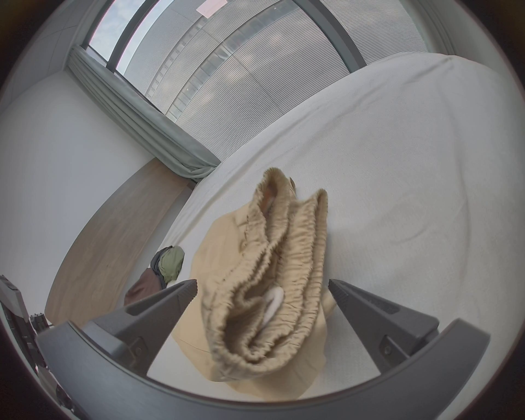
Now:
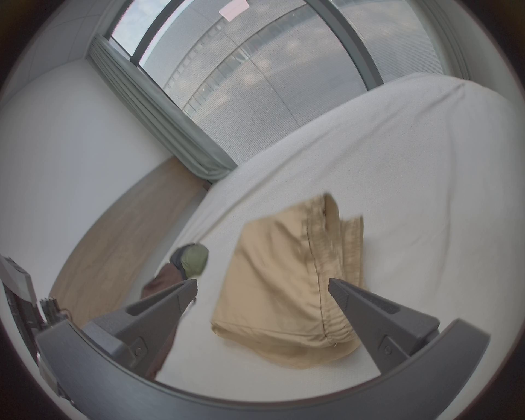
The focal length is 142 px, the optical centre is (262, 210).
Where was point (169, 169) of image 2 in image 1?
[151, 171]
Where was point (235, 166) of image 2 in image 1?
[219, 162]
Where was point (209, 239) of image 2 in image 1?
[186, 240]
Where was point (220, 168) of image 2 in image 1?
[204, 166]
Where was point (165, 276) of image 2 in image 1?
[144, 282]
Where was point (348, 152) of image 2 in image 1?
[327, 129]
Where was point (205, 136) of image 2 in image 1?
[185, 134]
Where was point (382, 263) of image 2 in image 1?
[373, 265]
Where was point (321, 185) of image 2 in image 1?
[297, 167]
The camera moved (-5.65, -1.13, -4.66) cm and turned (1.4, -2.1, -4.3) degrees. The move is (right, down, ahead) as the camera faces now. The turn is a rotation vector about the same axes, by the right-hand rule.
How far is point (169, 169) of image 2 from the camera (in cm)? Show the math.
In image 1: (151, 171)
Lens distortion: too large to triangulate
Depth ≈ 103.9 cm
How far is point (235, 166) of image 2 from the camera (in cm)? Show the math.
In image 1: (219, 162)
Lens distortion: small
Without the rotation = (219, 162) rotated by (-1.4, 2.1, 4.3) degrees = (228, 163)
Disparity in x = 228 - 235 = -7 px, too small to triangulate
Depth ≈ 125.4 cm
